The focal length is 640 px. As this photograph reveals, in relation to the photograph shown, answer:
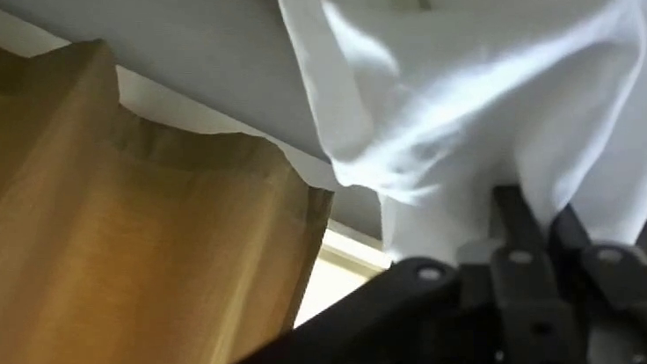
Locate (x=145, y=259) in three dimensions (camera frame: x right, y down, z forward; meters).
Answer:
(-0.277, 0.122, 1.070)

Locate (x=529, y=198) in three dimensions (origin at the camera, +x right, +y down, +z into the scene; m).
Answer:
(0.050, 0.004, 0.153)

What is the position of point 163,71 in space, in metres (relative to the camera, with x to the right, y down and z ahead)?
(-0.314, -0.220, 1.320)

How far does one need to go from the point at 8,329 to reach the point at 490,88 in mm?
969

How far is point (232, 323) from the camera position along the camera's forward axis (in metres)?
1.014

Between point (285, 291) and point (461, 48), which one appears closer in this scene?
point (461, 48)

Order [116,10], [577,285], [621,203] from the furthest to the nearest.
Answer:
[116,10] > [621,203] > [577,285]

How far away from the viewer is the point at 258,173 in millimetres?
1110

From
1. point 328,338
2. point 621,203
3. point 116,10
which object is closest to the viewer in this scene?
point 328,338

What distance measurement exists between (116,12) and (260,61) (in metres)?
0.298

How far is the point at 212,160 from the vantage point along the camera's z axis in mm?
1139

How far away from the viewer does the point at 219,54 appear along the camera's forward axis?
1.395 meters

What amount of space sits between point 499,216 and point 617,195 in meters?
0.035

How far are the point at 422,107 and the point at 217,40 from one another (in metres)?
1.315

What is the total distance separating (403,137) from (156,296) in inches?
37.07

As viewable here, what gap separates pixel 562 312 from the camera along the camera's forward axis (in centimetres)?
9.9

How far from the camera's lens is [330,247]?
1.258 metres

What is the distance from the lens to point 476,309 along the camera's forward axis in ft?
0.392

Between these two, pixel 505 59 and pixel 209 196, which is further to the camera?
pixel 209 196

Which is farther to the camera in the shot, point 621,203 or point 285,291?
point 285,291

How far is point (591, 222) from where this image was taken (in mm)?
156

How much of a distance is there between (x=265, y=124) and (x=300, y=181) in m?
0.226

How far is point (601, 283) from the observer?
4.50 inches
